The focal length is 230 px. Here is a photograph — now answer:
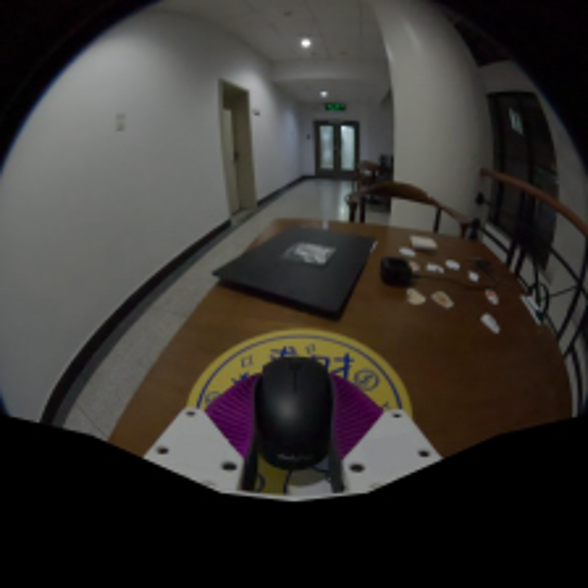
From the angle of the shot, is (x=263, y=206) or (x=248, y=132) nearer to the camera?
(x=248, y=132)

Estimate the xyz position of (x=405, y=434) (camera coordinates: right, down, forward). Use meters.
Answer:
(0.049, 0.062, 0.078)

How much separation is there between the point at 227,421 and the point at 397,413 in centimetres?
8.3

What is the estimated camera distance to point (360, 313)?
0.312m

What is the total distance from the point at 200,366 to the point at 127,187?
174.0 centimetres

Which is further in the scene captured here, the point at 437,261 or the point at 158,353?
the point at 158,353

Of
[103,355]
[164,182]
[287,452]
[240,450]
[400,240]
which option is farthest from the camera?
[164,182]

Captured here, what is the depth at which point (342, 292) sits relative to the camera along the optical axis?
33.1cm

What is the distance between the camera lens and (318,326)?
29.4cm

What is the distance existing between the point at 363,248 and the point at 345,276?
14.5 cm

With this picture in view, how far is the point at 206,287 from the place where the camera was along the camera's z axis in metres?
1.769

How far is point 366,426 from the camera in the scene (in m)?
0.089

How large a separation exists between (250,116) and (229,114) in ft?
1.095

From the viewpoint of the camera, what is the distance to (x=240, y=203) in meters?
3.530

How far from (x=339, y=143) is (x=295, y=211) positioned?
3818 mm

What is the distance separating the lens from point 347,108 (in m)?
4.758

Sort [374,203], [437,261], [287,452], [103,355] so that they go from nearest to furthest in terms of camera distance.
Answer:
[287,452] → [437,261] → [103,355] → [374,203]

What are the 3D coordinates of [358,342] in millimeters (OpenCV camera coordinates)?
(77, 59, 265)

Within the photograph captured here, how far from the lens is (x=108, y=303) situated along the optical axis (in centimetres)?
126.6

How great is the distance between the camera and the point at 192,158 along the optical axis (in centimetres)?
186.5

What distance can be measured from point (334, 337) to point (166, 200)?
2.049 metres

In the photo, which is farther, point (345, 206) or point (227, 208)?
point (345, 206)

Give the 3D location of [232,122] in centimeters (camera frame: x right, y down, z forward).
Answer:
(-95.7, -263.8, 270.2)
